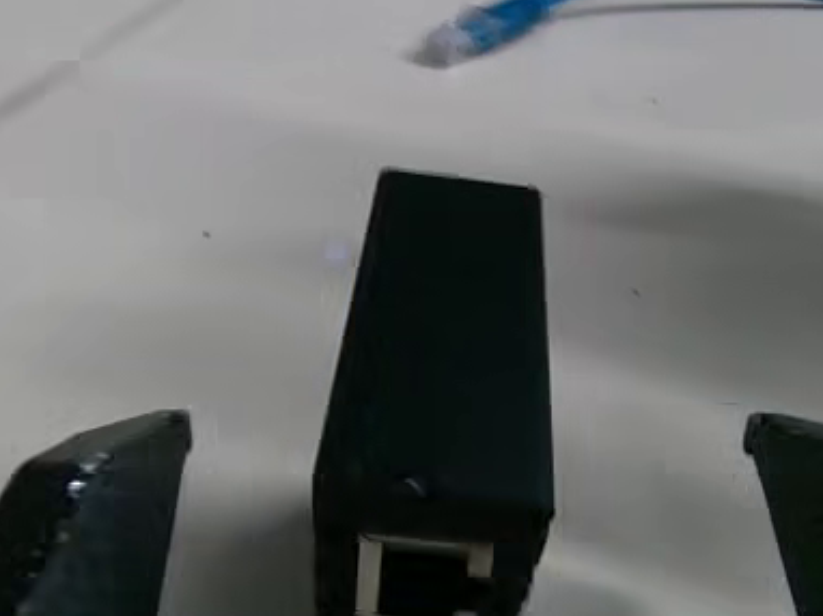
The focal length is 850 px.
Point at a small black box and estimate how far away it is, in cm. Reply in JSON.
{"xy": [434, 457], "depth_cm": 7.4}
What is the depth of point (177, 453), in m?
0.098
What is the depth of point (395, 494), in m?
0.071
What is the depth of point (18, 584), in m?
0.062
